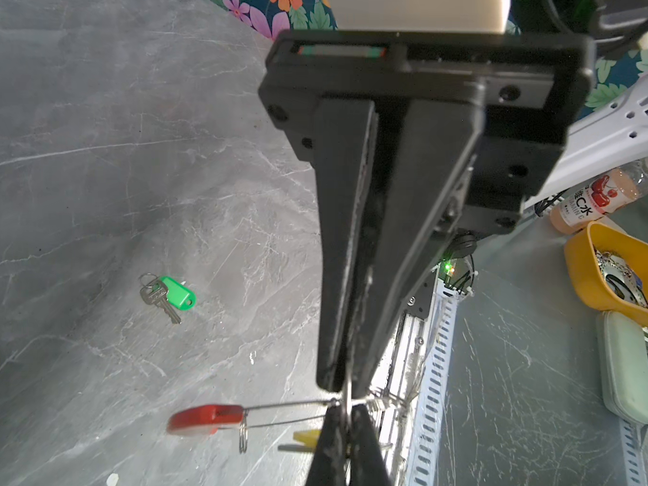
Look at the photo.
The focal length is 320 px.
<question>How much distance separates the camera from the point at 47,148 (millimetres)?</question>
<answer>Roughly 399 mm.</answer>
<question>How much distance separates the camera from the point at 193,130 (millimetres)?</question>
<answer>Roughly 471 mm.</answer>
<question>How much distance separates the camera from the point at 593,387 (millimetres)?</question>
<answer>Roughly 502 mm.</answer>
